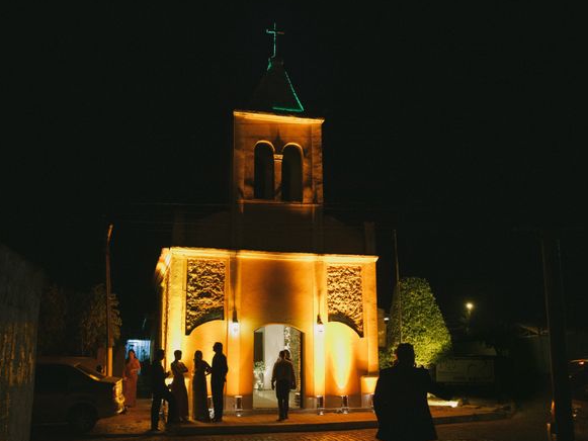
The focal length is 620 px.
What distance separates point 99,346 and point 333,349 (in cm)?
1470

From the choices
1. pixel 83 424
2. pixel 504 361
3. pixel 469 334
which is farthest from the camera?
pixel 469 334

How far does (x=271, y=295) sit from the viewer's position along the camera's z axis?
1810cm

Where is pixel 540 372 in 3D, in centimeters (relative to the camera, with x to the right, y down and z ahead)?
(1363, 840, 3460)

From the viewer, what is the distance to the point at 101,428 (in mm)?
14613

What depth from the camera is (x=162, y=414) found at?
16.8 meters

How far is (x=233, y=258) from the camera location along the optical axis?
1794cm

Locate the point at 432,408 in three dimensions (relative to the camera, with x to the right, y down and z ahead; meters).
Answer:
(4.00, 5.42, 18.07)

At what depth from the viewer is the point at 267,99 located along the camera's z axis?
19790 mm

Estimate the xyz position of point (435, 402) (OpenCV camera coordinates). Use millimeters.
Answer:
(4539, 5821, 20047)

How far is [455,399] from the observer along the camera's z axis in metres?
21.0

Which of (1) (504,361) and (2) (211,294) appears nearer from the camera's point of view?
(2) (211,294)

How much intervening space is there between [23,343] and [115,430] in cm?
921

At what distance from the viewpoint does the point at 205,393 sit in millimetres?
15487

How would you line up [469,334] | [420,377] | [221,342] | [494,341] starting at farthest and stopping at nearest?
[469,334] → [494,341] → [221,342] → [420,377]

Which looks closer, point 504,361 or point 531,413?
point 531,413

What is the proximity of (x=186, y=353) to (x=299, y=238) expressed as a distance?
4700 mm

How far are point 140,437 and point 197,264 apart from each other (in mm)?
5464

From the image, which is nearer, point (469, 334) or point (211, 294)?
point (211, 294)

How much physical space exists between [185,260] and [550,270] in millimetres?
11358

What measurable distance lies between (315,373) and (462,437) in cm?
570

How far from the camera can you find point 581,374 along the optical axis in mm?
10047

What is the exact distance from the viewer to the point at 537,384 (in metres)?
28.7
